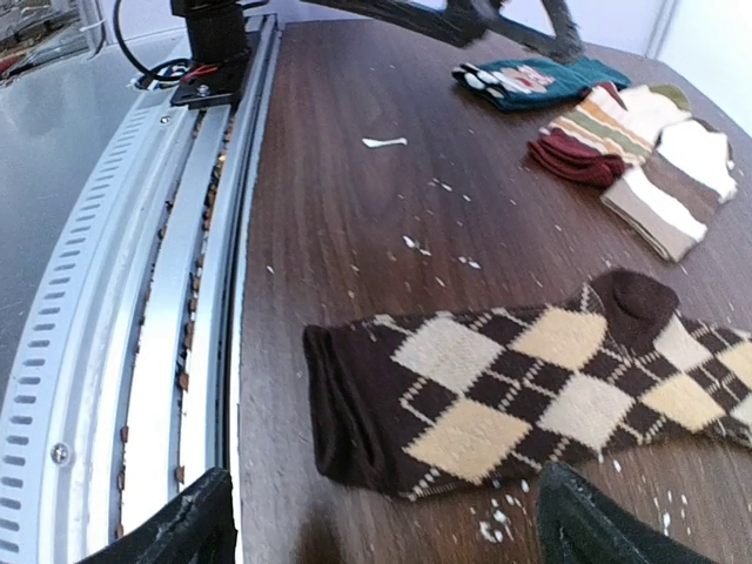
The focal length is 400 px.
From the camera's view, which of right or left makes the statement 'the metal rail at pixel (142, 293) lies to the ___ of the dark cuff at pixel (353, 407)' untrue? right
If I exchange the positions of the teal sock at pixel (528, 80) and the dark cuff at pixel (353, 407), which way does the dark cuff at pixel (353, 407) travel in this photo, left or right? right
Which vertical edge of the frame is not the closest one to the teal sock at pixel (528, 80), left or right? left
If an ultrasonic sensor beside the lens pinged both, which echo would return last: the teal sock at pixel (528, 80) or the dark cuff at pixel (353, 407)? the teal sock
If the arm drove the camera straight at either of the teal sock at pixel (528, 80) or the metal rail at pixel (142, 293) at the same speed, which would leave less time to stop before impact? the metal rail
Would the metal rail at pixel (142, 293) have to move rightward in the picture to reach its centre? yes
